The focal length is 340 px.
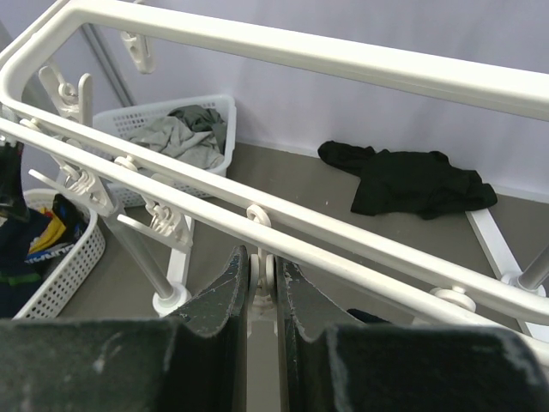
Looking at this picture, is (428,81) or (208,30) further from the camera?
(208,30)

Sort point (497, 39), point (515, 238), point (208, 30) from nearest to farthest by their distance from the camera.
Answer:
point (208, 30) < point (497, 39) < point (515, 238)

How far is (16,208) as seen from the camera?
481 millimetres

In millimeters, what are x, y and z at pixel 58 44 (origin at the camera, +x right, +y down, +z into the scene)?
(-137, -104, 210)

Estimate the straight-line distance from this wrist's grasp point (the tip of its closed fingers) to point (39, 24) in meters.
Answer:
0.201

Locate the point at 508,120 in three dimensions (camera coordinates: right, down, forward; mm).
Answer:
(390, -147, 554)

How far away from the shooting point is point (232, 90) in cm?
75.1

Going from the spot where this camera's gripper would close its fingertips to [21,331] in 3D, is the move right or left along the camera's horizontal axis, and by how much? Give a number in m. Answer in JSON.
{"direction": "left", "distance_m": 0.022}

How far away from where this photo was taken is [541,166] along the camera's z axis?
0.588 meters

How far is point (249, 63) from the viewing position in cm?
68.1

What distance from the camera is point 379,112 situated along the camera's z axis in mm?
642

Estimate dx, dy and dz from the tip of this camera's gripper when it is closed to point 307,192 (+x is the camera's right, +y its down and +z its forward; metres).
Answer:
(0.071, -0.053, 0.534)

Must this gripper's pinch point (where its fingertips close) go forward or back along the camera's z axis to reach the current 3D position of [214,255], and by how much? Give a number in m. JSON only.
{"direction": "forward", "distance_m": 0.462}

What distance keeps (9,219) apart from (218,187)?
53.2cm

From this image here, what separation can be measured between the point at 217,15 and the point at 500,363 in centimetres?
72.4

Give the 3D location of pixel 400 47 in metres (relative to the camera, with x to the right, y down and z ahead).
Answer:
(0.204, -0.261, 0.540)

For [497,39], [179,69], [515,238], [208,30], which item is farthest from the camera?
[179,69]

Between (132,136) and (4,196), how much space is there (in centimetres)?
35.7

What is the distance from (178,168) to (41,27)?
151mm

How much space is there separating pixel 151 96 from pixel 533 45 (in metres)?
0.801

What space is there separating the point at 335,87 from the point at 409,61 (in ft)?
1.747

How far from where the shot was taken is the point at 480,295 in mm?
105

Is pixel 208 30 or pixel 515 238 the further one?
pixel 515 238

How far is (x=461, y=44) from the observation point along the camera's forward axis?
50.1cm

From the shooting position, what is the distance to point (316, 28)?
0.574m

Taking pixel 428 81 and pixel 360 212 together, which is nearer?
pixel 428 81

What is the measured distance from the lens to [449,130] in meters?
0.609
